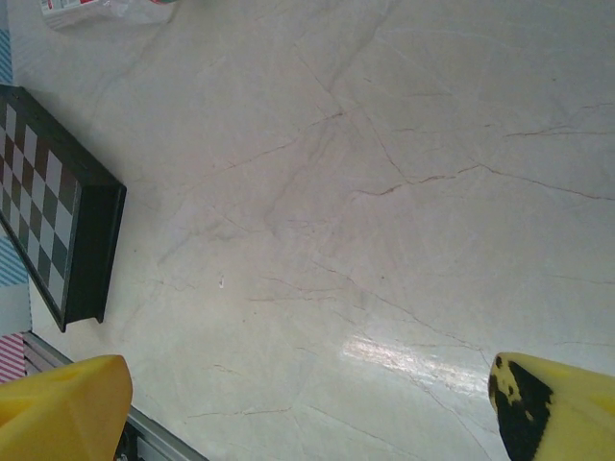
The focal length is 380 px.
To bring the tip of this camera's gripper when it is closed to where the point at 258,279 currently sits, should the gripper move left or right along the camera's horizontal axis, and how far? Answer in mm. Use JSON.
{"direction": "left", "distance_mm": 33}

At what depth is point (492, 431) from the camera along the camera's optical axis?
17.6 cm

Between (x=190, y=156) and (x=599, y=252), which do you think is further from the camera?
(x=190, y=156)

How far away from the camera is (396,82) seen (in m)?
0.193

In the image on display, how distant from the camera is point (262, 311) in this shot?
27.0cm

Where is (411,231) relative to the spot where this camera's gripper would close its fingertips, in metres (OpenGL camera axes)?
(0.054, 0.035, -0.101)

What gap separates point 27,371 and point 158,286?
51.5 centimetres

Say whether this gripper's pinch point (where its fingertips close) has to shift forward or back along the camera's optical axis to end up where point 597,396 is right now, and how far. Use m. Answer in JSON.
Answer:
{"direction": "back", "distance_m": 0.024}

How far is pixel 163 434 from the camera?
377mm

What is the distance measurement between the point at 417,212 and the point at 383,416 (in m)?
0.117

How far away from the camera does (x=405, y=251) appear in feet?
0.647

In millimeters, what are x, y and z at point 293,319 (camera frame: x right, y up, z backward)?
(-6, -58, -251)

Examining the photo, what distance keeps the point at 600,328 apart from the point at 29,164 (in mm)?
552

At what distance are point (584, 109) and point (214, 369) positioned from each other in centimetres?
29.5

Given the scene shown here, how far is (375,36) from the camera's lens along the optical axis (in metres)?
0.198

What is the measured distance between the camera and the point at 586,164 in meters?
0.146

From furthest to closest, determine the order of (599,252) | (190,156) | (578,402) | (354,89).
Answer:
(190,156), (354,89), (599,252), (578,402)

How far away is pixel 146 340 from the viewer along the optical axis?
1.253 ft

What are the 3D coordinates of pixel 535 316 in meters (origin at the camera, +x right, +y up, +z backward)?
(0.100, -0.036, -0.161)

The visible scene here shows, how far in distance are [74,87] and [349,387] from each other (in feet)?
1.508

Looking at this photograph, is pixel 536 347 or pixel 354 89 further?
pixel 354 89

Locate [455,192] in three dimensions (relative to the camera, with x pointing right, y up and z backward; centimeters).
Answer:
(7.2, 1.9, -17.8)

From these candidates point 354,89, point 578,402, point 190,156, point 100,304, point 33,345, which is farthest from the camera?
point 33,345

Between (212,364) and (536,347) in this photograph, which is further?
(212,364)

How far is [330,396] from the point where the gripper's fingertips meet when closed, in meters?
0.160

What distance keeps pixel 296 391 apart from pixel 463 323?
0.127 m

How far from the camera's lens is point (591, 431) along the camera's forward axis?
0.062 m
